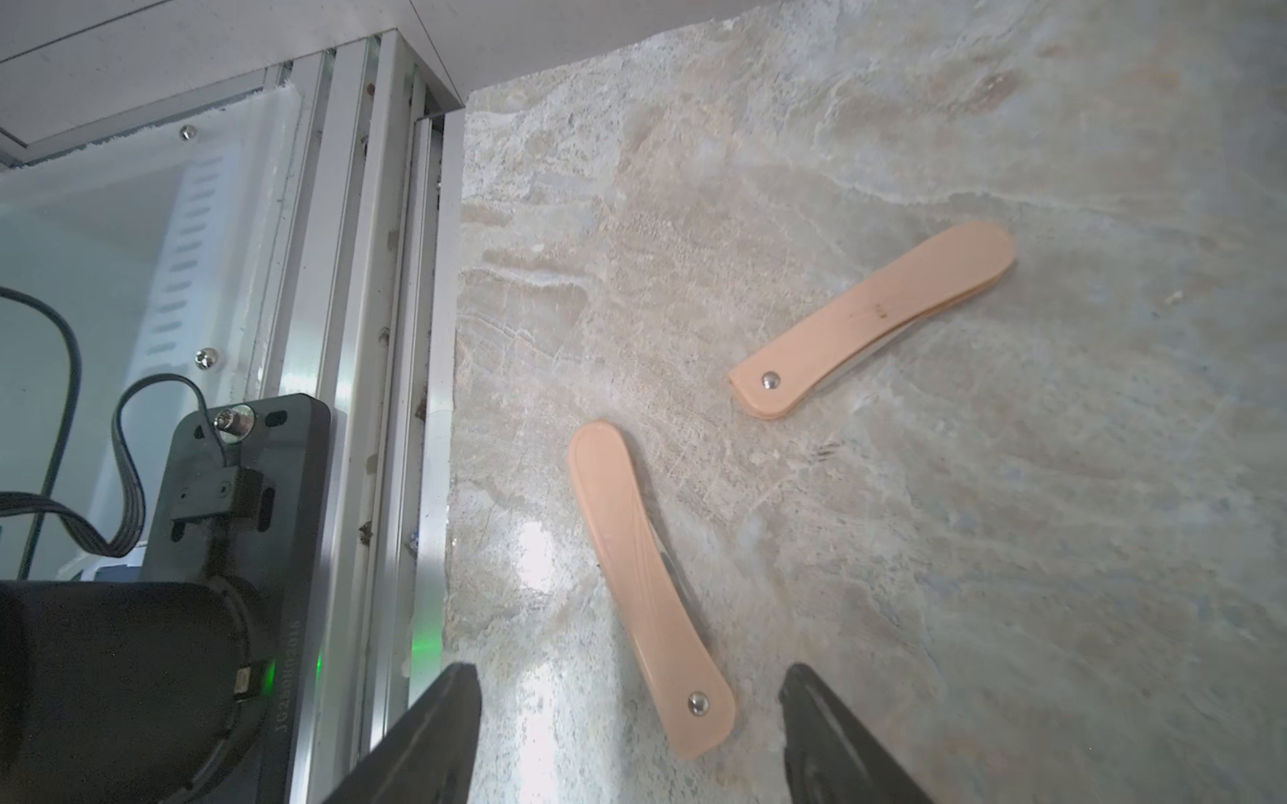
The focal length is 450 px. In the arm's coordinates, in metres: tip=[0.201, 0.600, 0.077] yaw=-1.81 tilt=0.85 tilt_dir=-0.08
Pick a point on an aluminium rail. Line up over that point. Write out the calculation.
Aluminium rail: pixel (390, 348)
Spot straight below the gripper: (655, 657)
Offset right in the image ≈ -0.124 m
Offset up in the image ≈ 0.118 m
Image right, in the arm's axes = (cos(yaw), sin(yaw)) = (cos(-1.81), sin(-1.81)) = (-0.237, -0.972)
Image up, in the arm's axes = (-sin(yaw), cos(yaw)) = (0.972, -0.237)
Move = offset right × image right + offset up × image up = -0.124 × (-0.237, -0.972) + 0.118 × (0.972, -0.237) = (0.144, 0.093) m
Goal = tip + move = (0.201, 0.600) + (0.144, 0.093) = (0.345, 0.693) m
Distance to move = √(0.144² + 0.093²) = 0.171 m
Lined up already (within 0.02 m)? 0.171 ≥ 0.02, so no
